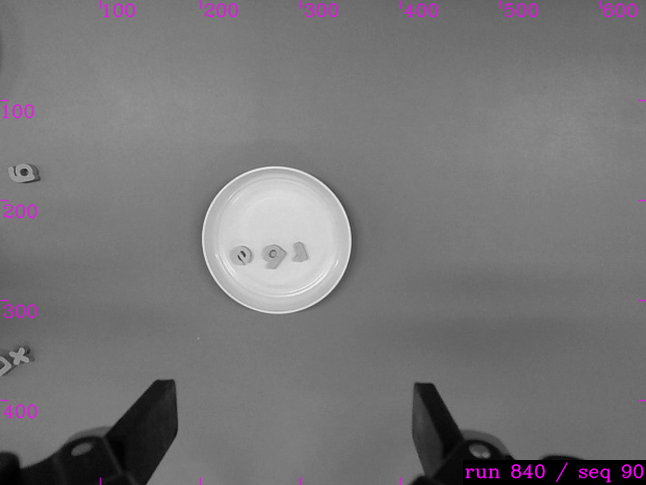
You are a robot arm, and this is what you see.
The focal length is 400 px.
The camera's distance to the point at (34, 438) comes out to 62 cm.
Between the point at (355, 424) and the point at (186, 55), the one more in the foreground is the point at (186, 55).
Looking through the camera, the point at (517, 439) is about 60 cm away.
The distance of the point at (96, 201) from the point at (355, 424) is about 49 cm.
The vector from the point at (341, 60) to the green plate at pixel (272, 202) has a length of 21 cm.
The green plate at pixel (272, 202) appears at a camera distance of 55 cm.
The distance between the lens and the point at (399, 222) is 55 cm.
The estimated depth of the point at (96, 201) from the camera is 56 cm.
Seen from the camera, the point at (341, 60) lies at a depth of 52 cm.
